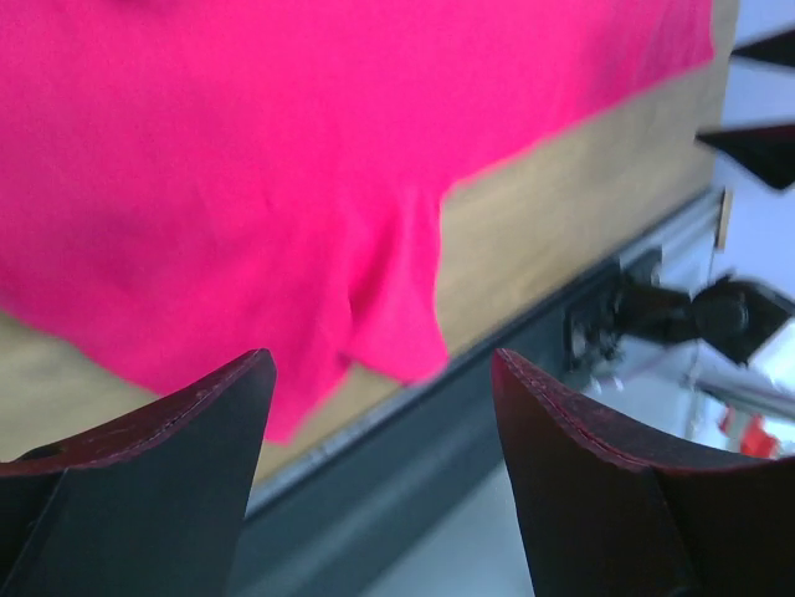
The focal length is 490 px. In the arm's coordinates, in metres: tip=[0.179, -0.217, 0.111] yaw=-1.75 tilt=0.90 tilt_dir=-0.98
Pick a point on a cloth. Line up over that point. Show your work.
Cloth: pixel (227, 171)
Where the gripper would land: (244, 294)
Gap right in the picture ~ -0.002 m
Gap up in the picture ~ 0.054 m
Picture right, in the arm's axes = (cos(yaw), sin(yaw)) = (cos(-1.75), sin(-1.75)) = (-0.178, -0.984)
Picture up, in the arm's axes = (-sin(yaw), cos(yaw)) = (0.984, -0.178)
Move = gap right * picture right + gap up * picture up = -0.002 * (-0.178, -0.984) + 0.054 * (0.984, -0.178) = (0.053, -0.008) m
Target = tip + move = (0.179, -0.217) + (0.053, -0.008) = (0.232, -0.225) m
Distance to move = sqrt(0.053**2 + (-0.008)**2) = 0.054 m
Already lined up (within 0.02 m)? 0.054 >= 0.02, so no
